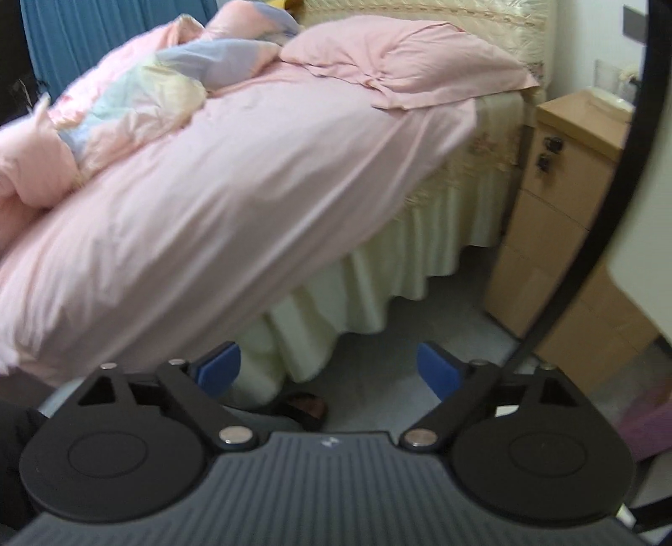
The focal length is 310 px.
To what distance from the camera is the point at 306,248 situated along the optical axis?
1.420 ft

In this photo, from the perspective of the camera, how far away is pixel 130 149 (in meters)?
0.477

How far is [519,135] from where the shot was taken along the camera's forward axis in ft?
1.998

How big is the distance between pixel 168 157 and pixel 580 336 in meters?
0.851

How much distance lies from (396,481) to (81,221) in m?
0.472

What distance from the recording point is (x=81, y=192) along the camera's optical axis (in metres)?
0.402

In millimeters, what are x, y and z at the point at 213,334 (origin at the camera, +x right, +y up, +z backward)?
(-164, -91, -421)

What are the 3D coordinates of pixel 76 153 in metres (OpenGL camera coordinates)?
(-0.464, 0.217, -0.407)

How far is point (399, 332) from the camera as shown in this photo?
32.23 inches

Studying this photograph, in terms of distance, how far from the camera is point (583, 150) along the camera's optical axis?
0.342 metres

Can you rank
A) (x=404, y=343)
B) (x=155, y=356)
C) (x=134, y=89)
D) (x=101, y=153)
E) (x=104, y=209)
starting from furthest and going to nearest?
(x=404, y=343) → (x=134, y=89) → (x=101, y=153) → (x=155, y=356) → (x=104, y=209)

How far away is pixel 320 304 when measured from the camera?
53.7cm

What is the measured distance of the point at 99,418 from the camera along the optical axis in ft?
0.163

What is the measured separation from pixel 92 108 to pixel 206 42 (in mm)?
362

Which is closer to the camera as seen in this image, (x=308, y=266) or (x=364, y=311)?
(x=308, y=266)

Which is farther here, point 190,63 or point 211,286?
point 190,63

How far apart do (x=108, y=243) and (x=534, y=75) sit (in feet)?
3.039

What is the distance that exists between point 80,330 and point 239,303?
0.228m

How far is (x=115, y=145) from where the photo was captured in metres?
0.453

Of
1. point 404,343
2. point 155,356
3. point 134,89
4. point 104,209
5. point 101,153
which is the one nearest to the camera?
point 104,209

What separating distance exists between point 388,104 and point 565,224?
14.84 inches

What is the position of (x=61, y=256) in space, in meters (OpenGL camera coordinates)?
(-0.350, 0.019, -0.300)
